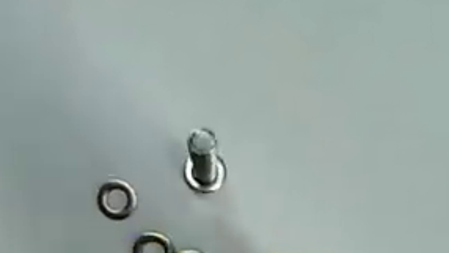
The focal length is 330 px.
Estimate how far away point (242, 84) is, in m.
0.174
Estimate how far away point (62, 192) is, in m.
0.152
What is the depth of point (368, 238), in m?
0.146
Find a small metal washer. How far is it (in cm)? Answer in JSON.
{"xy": [112, 184], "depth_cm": 15.4}
